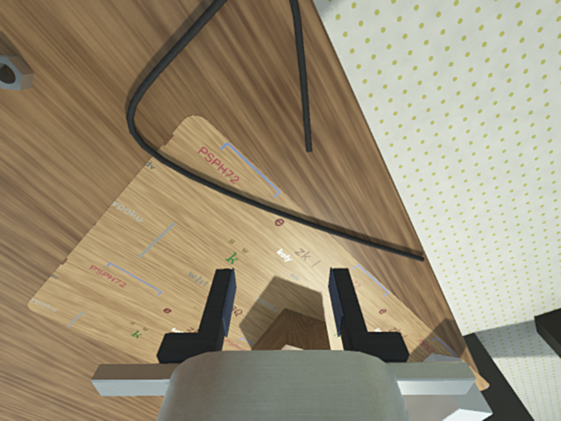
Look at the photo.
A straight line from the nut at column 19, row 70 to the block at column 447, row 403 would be 52 centimeters long.
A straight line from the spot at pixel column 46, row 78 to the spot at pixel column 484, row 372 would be 199 centimeters long.
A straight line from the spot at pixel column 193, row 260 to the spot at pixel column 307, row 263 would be 12 centimeters long.
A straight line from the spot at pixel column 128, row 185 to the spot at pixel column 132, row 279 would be 11 centimeters long.
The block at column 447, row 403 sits 33 centimeters from the camera.
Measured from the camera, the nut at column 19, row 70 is 17 centimeters away.
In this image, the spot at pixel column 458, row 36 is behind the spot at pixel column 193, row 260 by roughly 52 centimeters.
